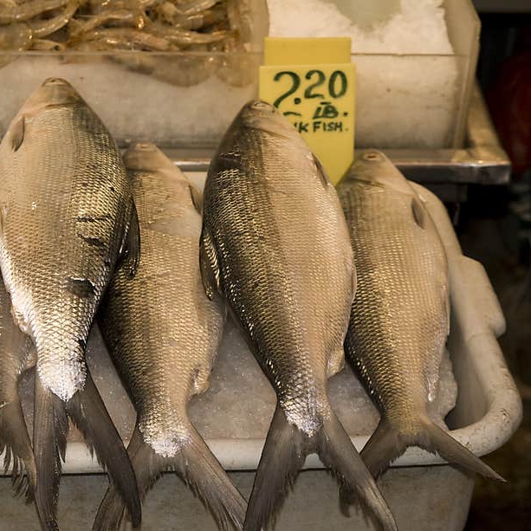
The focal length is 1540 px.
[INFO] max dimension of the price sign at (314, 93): 0.13 m.
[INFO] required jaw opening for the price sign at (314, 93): 0.08 m.
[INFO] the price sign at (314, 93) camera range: 1.38 m.
